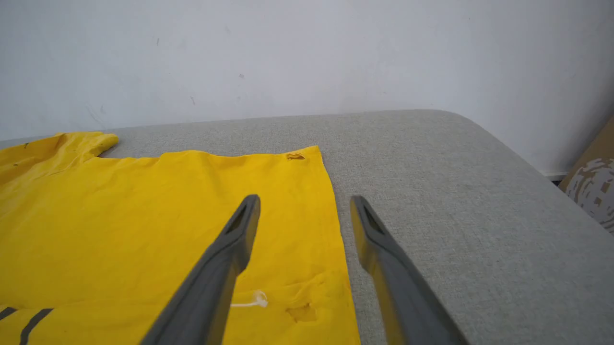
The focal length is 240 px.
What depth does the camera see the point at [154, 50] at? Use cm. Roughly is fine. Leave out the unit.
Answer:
47
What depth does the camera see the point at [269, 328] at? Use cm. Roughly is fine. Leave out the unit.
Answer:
15
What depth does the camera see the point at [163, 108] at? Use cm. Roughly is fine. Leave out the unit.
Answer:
54
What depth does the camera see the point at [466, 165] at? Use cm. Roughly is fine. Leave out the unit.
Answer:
28
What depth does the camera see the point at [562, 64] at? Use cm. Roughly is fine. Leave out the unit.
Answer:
48
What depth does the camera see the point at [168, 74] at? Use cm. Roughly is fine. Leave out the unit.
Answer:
50
